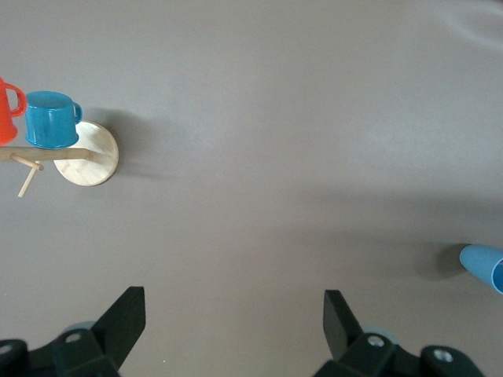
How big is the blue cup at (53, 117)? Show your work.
Real size ~ 9.0 cm
Edges: (53, 92), (53, 148)
Apparent size = 148 - 92 = 56 px
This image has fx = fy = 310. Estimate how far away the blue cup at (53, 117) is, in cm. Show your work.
Distance = focal length * real size / apparent size = 310 * 9.0 / 56 = 49.8 cm
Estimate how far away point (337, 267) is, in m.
0.648
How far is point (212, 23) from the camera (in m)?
0.581
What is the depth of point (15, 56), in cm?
59.0
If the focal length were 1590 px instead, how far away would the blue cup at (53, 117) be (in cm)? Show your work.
Distance = focal length * real size / apparent size = 1590 * 9.0 / 56 = 255.5 cm
